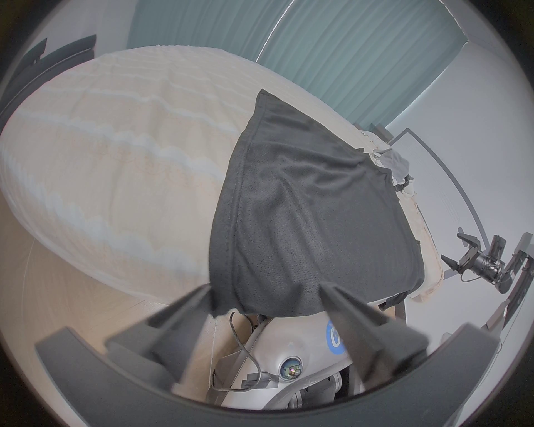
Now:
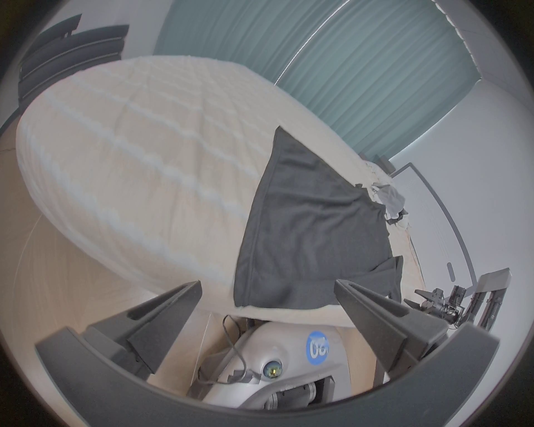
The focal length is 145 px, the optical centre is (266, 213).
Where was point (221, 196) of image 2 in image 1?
[184, 154]
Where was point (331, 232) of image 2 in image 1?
[341, 194]
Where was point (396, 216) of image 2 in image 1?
[403, 181]
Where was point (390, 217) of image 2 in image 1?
[396, 183]
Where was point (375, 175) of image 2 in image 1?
[373, 143]
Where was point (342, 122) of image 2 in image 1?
[331, 94]
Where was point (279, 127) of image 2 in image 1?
[262, 90]
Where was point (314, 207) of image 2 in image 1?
[316, 165]
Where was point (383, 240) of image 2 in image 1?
[395, 206]
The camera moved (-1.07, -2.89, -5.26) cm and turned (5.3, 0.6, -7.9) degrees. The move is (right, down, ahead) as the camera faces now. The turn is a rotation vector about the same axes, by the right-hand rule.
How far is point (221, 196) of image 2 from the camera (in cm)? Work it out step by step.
Same point in image 1: (184, 154)
Lens distortion: too large to triangulate
Depth: about 16.3 cm
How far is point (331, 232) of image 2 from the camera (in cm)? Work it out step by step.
Same point in image 1: (341, 194)
Lens distortion: too large to triangulate
Depth: about 24.4 cm
